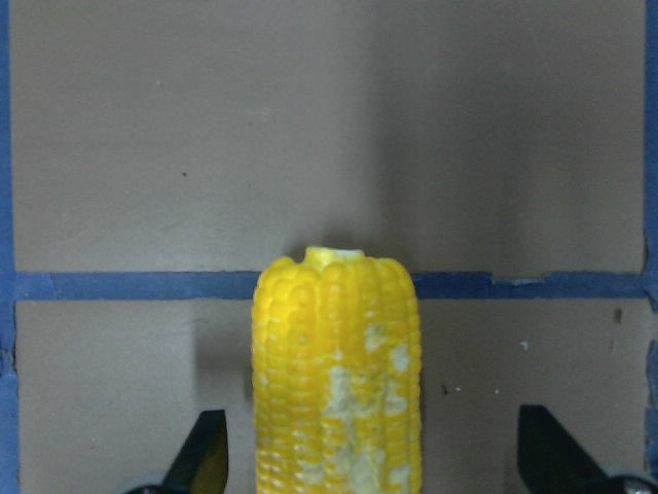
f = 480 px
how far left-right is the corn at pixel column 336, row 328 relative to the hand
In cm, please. 1.1 centimetres left.
